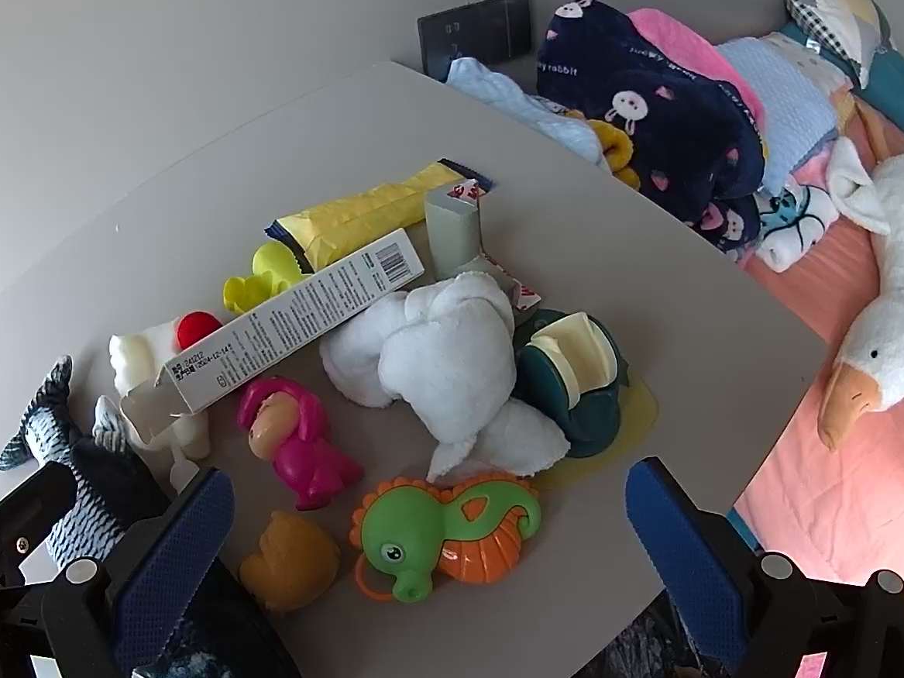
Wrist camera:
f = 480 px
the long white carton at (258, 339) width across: 2.6 centimetres
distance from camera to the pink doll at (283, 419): 19.7 centimetres
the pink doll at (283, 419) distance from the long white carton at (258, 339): 4.0 centimetres
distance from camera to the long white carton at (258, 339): 21.0 centimetres
